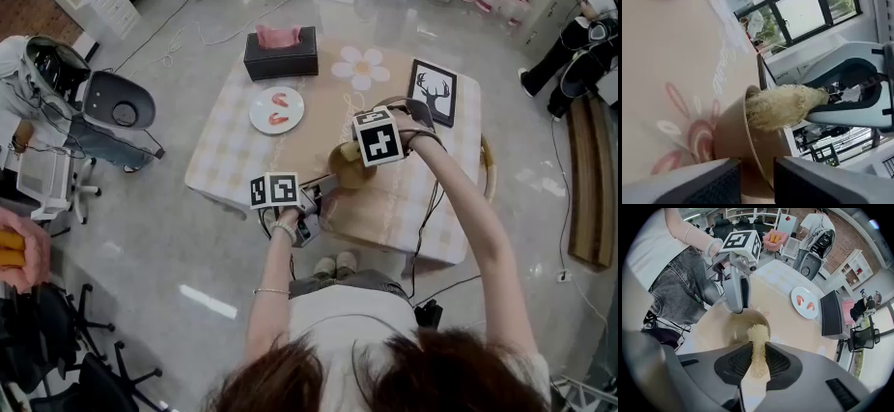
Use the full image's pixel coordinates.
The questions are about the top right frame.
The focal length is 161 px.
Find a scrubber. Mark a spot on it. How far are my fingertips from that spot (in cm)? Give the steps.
Where the fingertips would meet: at (769, 153), depth ~ 11.0 cm
Scrubber: at (782, 107), depth ~ 14.7 cm
Ahead = object depth - fingertip depth = 14.7 - 11.0 = 3.7 cm
Right of the fingertips ~ 1.4 cm
Down from the fingertips ~ -2.8 cm
Straight-line distance = sqrt(ahead**2 + right**2 + down**2) = sqrt(3.7**2 + 1.4**2 + (-2.8)**2) = 4.8 cm
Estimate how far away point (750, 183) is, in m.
0.116
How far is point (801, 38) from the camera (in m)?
3.125
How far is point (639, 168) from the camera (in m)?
0.071
